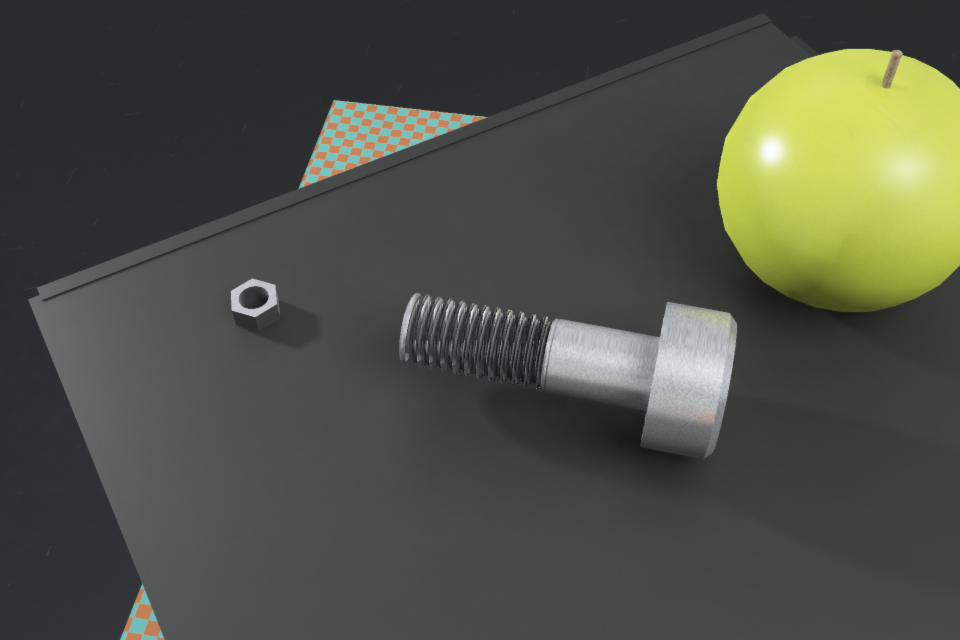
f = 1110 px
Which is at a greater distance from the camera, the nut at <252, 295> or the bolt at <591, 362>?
The nut

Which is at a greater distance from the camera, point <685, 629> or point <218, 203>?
Point <218, 203>

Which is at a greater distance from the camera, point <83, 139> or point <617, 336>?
Point <83, 139>

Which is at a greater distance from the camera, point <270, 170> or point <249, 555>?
Point <270, 170>

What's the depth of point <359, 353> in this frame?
Around 31.4 centimeters

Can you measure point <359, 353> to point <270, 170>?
Around 145.0 centimeters

